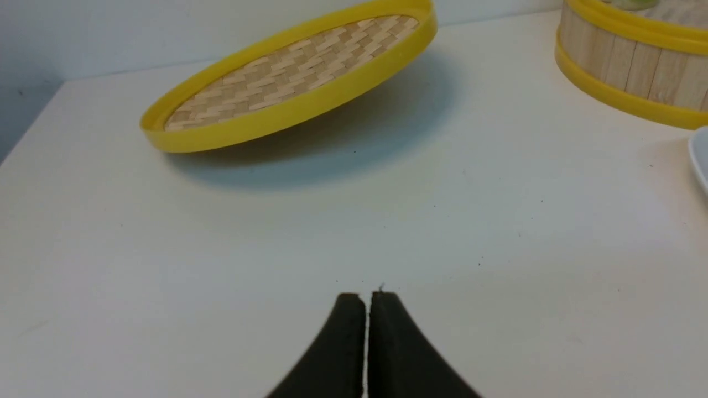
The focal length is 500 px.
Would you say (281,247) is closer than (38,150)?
Yes

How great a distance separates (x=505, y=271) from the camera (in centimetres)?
29.6

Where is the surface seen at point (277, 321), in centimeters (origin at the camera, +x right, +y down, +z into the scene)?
(-4.5, 6.7, 28.8)

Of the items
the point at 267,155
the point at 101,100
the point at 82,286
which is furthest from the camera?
the point at 101,100

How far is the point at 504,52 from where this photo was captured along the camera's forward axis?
506 mm

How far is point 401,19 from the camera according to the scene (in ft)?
1.472

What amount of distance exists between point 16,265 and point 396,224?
26.5cm

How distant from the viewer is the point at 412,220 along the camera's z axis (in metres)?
0.337

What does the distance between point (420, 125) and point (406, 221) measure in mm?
118

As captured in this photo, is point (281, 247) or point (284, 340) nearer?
point (284, 340)

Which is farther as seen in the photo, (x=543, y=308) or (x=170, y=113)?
(x=170, y=113)

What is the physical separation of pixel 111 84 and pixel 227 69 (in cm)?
14.2

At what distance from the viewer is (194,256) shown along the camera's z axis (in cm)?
33.5

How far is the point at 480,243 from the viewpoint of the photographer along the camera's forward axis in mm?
316

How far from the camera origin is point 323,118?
44.9 cm

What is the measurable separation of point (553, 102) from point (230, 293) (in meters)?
0.307

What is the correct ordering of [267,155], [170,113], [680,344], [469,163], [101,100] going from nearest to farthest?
[680,344] → [469,163] → [267,155] → [170,113] → [101,100]

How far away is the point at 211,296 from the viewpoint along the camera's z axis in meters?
0.308

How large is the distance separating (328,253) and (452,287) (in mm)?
82

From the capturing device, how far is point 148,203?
0.385m

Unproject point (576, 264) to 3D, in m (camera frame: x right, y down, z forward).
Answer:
(0.129, 0.035, 0.295)

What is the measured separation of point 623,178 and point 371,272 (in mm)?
189

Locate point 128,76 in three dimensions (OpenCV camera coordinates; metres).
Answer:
(-0.257, -0.146, 0.565)
